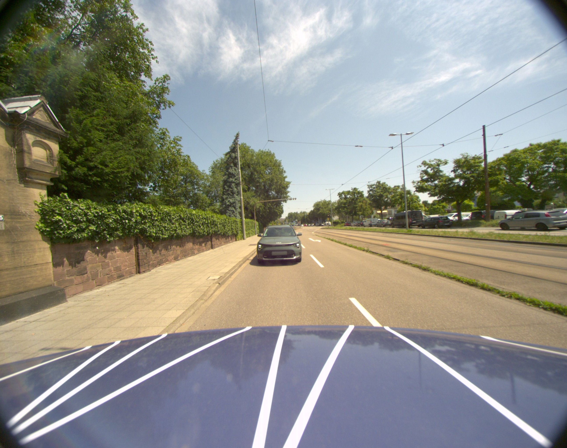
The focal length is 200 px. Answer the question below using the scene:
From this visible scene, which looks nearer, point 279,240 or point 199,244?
point 279,240

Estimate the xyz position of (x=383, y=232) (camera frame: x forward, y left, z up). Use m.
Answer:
(21.01, -10.46, -0.69)

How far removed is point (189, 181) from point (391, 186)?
127ft

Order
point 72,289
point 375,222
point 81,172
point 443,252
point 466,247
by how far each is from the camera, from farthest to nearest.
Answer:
point 375,222 → point 466,247 → point 443,252 → point 81,172 → point 72,289

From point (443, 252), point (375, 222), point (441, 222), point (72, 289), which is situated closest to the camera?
point (72, 289)

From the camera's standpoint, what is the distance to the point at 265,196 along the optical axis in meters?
38.3

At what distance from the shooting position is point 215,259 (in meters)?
9.79

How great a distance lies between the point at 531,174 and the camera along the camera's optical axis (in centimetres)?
3788

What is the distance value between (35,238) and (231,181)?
2364 cm

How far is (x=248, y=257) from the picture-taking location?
10.00 metres

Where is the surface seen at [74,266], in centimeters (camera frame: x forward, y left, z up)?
(466, 491, -94)

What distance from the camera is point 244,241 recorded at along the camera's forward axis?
65.4 feet

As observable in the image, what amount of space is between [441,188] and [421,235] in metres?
14.2

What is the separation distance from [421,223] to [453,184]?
19.7ft

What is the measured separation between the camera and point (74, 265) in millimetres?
4658

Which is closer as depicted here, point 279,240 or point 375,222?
point 279,240

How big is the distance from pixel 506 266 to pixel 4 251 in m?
11.7

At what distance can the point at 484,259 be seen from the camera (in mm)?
6996

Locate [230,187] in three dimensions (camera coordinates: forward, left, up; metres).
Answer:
(26.87, 7.38, 5.16)

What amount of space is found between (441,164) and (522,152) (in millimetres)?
24652

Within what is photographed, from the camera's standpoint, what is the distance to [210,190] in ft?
106

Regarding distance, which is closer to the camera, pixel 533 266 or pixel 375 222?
pixel 533 266

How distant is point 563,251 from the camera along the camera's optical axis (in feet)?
23.7
